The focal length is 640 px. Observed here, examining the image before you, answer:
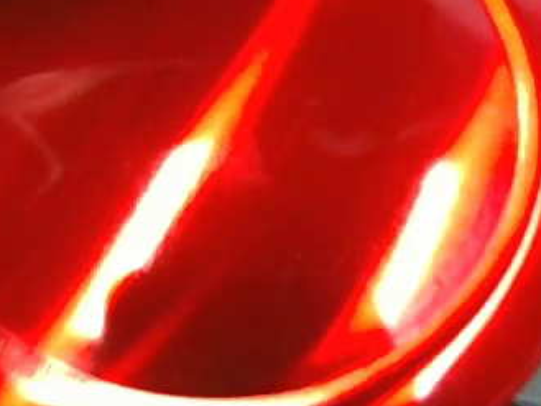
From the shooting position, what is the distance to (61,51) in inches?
1.90

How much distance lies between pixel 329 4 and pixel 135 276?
27 millimetres

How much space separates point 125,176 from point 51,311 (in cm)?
1.0

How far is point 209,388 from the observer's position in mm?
42

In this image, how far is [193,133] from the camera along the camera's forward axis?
47 mm

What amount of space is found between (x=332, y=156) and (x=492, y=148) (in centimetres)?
1.2

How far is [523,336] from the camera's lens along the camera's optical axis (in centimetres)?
4.7

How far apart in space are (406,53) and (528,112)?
0.010 metres

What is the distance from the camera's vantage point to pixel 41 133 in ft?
0.151

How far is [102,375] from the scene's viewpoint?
0.041 metres

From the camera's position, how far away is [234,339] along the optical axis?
0.141 ft

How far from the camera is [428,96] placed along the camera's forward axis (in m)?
0.050

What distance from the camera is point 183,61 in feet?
0.162

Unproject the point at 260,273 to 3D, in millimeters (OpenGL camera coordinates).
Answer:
(-1, -5, -44)

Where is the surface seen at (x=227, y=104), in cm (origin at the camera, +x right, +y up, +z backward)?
(-0.3, 0.7, -4.8)

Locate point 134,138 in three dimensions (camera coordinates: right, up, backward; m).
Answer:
(-0.010, 0.005, -0.047)
